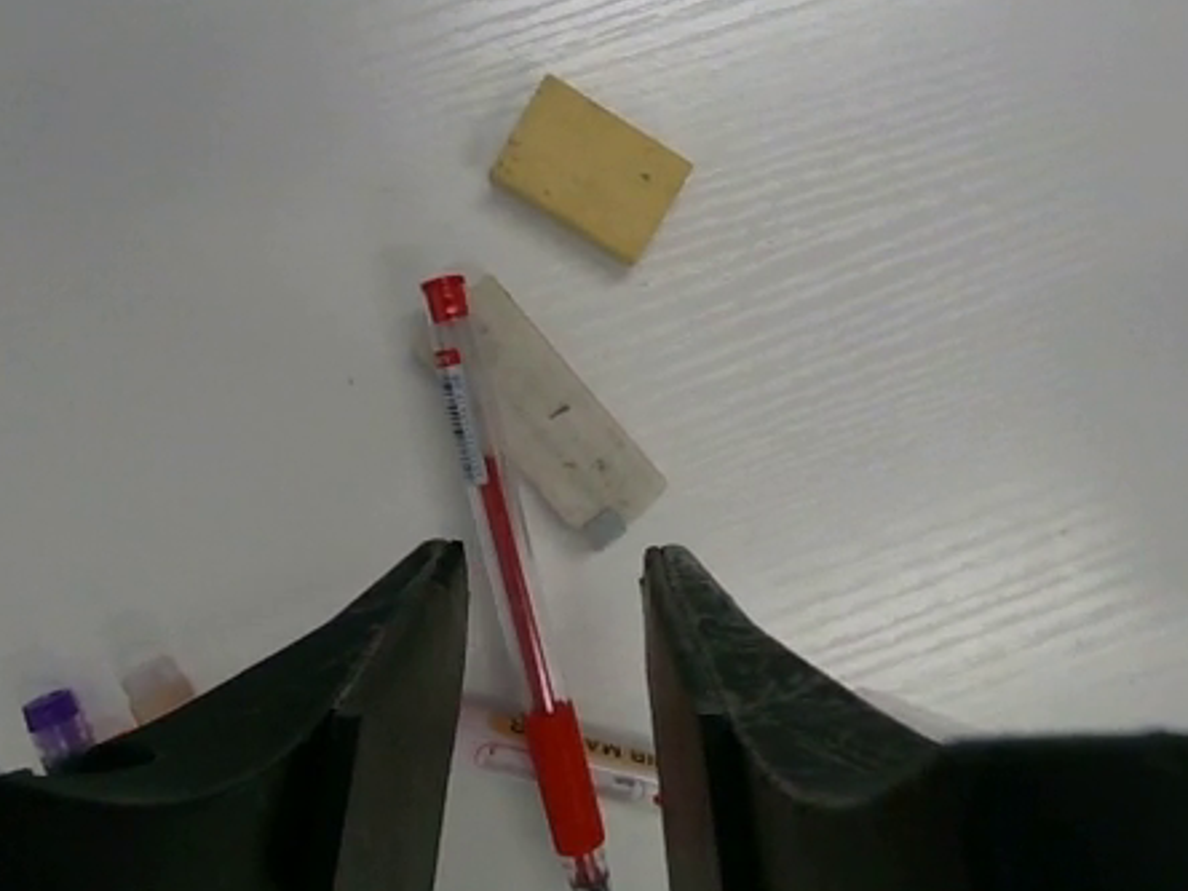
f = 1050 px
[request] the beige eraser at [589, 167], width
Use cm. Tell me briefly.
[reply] The width of the beige eraser at [589, 167] is 2.2 cm.
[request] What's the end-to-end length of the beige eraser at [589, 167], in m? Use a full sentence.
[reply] End to end, the beige eraser at [589, 167] spans about 0.033 m.
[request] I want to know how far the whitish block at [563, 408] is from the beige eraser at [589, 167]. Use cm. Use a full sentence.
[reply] The distance of the whitish block at [563, 408] from the beige eraser at [589, 167] is about 4.5 cm.
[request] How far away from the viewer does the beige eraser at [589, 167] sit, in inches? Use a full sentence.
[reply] The z-distance from the camera to the beige eraser at [589, 167] is 7.6 in.
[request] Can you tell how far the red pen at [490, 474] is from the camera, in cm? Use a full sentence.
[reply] Along the camera's viewing axis, the red pen at [490, 474] is 19.6 cm out.
